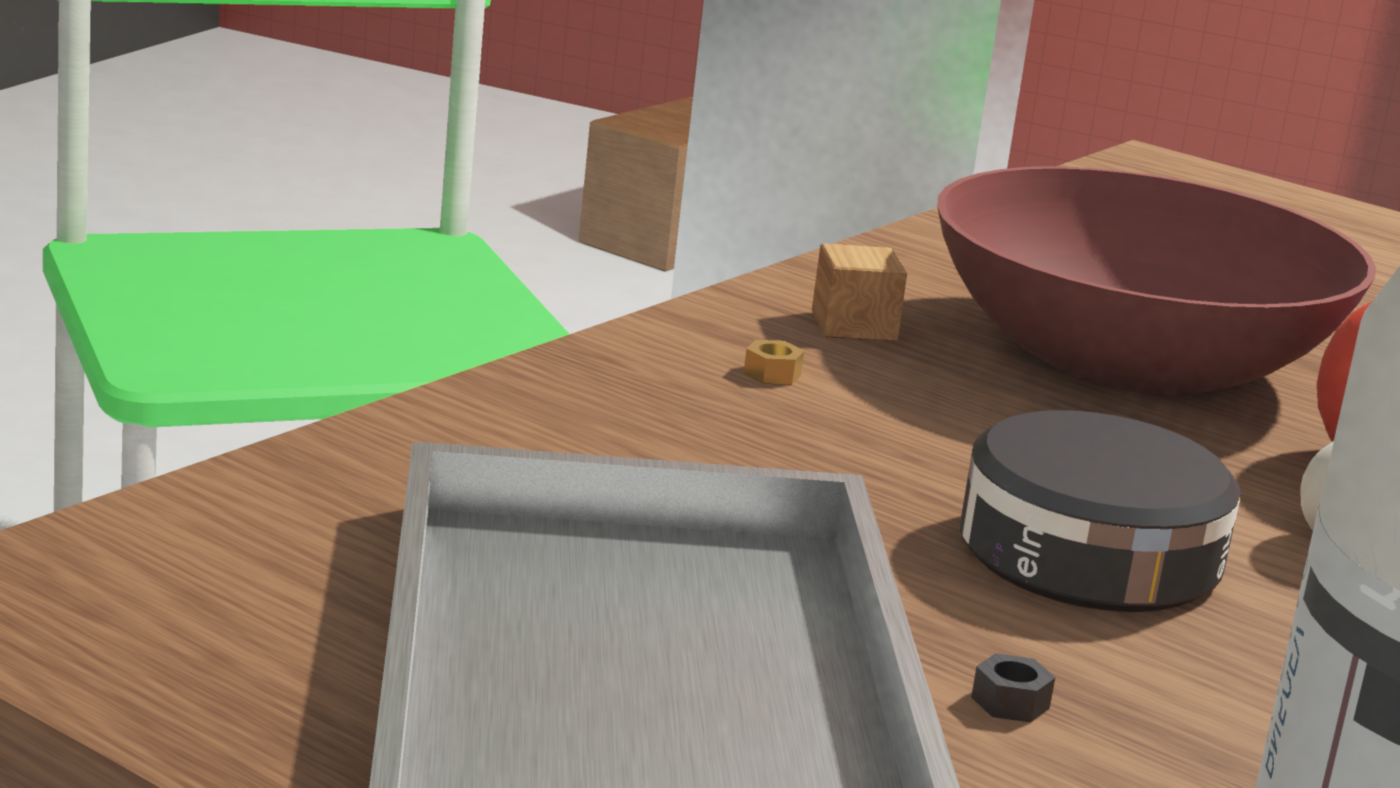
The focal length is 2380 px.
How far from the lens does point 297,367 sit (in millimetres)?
2032

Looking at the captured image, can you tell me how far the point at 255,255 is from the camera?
7.506ft

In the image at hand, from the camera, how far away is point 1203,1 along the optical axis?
4.180 metres

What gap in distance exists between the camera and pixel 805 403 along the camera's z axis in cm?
86.3

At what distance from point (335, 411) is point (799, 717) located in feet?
4.618

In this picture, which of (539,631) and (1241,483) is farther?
(1241,483)

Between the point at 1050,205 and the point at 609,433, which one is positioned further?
the point at 1050,205

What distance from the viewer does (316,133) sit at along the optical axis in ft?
14.227

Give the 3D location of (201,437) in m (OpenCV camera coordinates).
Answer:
(-0.632, 0.055, 3.011)

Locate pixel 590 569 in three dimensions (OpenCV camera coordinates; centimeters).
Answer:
(-3.3, 5.2, 71.0)

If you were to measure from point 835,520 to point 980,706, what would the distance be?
10.3cm

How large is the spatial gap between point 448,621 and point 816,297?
12.63 inches

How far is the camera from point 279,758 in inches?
23.50

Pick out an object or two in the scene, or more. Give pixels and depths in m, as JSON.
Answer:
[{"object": "cube", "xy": [859, 292], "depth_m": 0.925}, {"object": "can", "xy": [1099, 510], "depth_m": 0.716}]

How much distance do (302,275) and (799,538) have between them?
1.565 m

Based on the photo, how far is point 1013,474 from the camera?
2.401 ft

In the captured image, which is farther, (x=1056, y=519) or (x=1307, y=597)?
(x=1056, y=519)

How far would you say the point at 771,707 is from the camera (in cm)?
64.3
